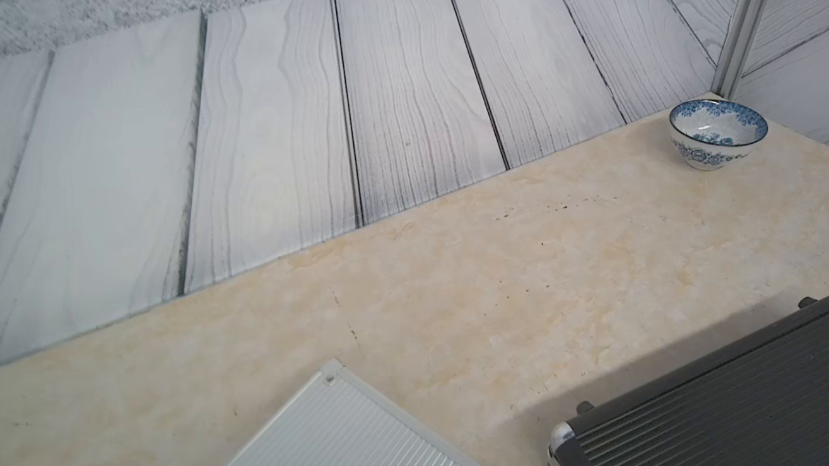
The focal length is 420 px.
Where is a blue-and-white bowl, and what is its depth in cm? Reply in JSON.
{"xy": [718, 131], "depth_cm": 57.8}
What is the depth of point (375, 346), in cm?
41.6
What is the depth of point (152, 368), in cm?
40.9
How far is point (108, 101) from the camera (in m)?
0.376
